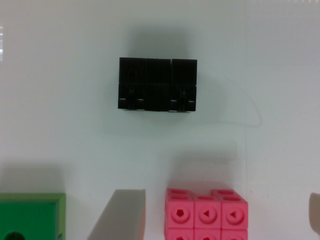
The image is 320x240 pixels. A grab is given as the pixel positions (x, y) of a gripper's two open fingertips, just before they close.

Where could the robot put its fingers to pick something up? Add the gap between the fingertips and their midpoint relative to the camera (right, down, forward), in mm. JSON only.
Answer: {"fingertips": [[156, 125], [158, 51]], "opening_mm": 61, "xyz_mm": [-2, -26, 252]}

